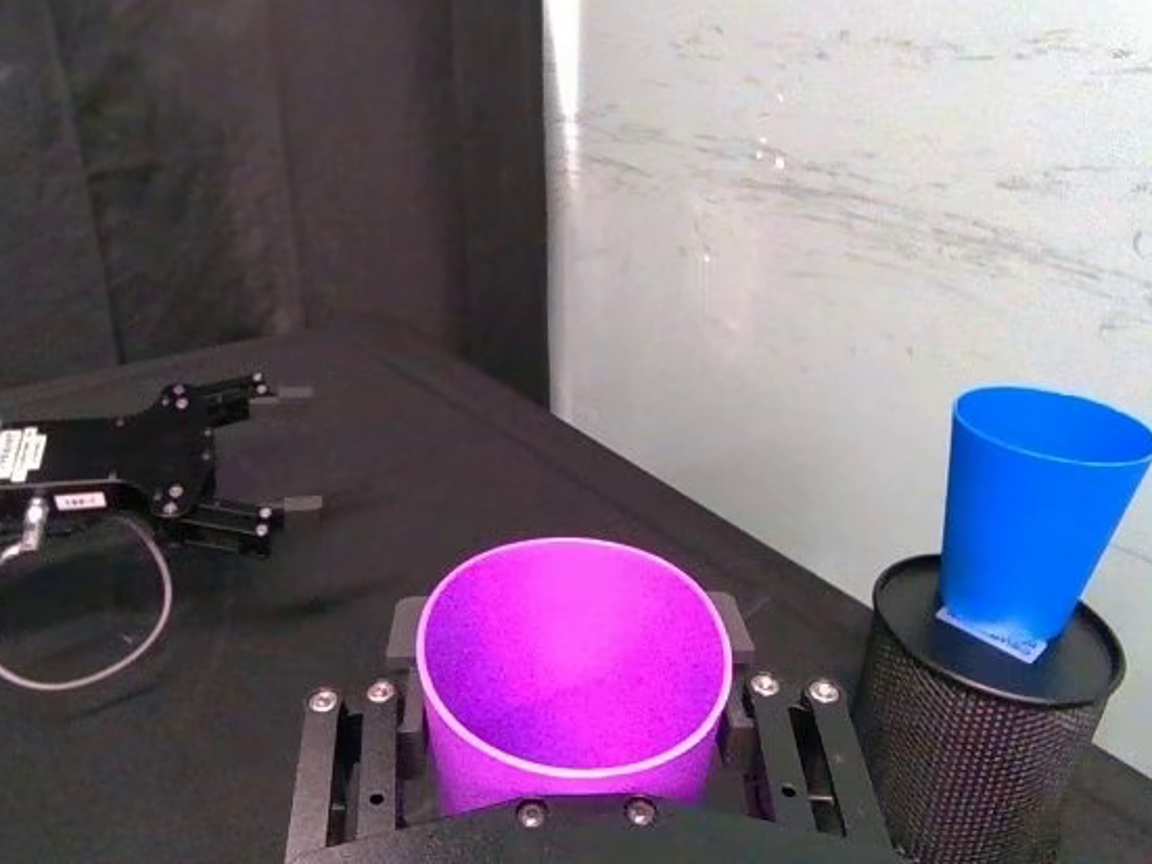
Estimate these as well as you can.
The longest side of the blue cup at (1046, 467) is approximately 9 cm.
